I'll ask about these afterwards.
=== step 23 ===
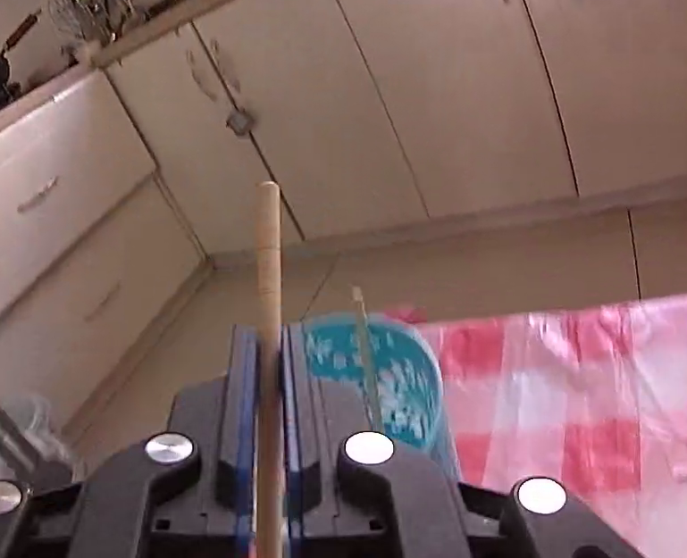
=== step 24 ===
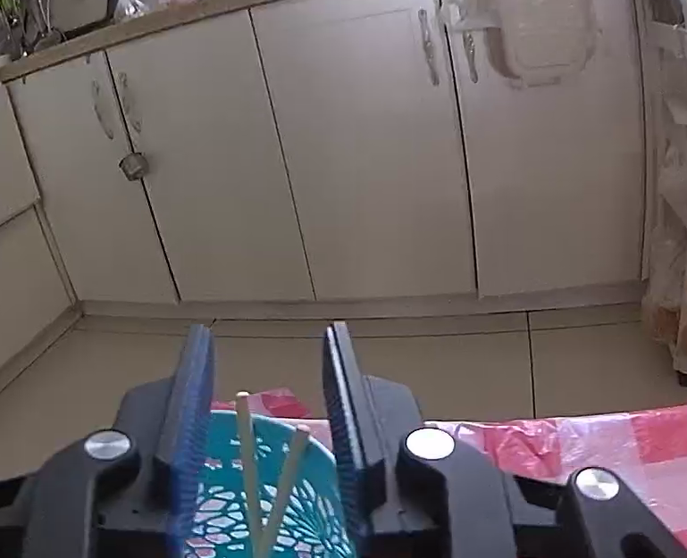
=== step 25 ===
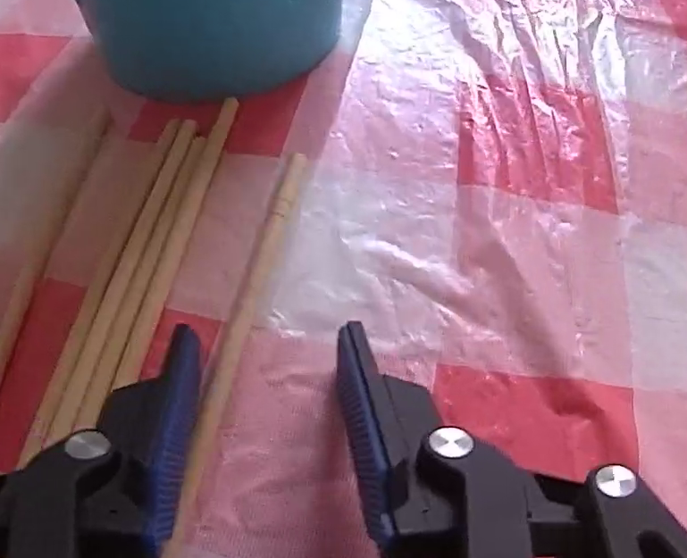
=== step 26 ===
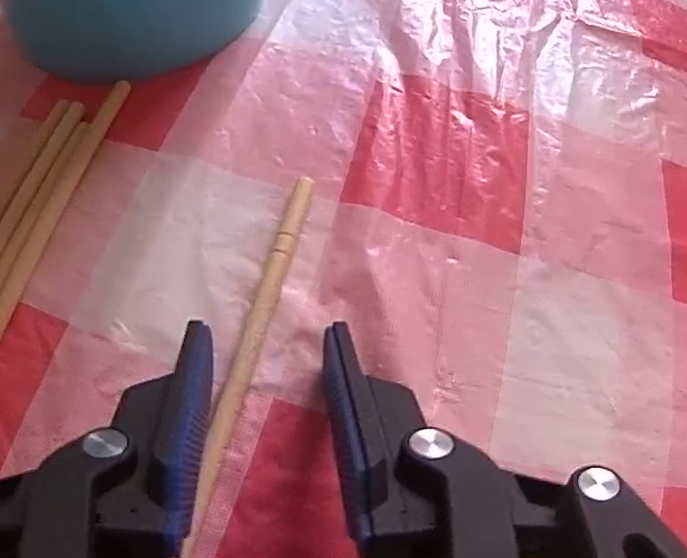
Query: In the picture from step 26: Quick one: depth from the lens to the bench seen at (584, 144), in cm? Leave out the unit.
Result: 17.0
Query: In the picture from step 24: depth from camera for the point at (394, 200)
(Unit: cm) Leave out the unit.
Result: 110.1
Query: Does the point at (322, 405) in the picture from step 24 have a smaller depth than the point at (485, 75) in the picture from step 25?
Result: No
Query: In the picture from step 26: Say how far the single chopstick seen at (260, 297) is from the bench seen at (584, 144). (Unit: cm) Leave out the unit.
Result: 11.9
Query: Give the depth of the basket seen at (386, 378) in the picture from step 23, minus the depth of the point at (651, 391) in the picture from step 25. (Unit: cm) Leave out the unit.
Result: 17.0
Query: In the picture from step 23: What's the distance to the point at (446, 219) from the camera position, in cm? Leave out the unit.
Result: 131.1
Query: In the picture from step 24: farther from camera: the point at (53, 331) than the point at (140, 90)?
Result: Yes
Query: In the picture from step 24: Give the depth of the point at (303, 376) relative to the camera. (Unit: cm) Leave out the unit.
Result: 114.7
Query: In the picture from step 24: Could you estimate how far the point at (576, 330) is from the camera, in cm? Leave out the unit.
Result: 110.3
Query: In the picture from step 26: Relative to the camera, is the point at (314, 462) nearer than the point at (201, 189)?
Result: Yes
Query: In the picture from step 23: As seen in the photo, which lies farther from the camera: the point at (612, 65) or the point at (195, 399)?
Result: point at (612, 65)
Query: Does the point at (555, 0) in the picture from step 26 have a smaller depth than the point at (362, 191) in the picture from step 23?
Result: Yes
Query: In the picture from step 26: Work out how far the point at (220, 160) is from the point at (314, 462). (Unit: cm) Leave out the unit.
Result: 8.7
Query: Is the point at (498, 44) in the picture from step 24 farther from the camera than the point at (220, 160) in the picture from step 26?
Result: Yes
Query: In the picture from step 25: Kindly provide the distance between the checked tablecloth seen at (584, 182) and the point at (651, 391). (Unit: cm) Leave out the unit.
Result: 7.0
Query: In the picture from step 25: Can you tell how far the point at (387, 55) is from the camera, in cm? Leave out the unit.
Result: 19.2
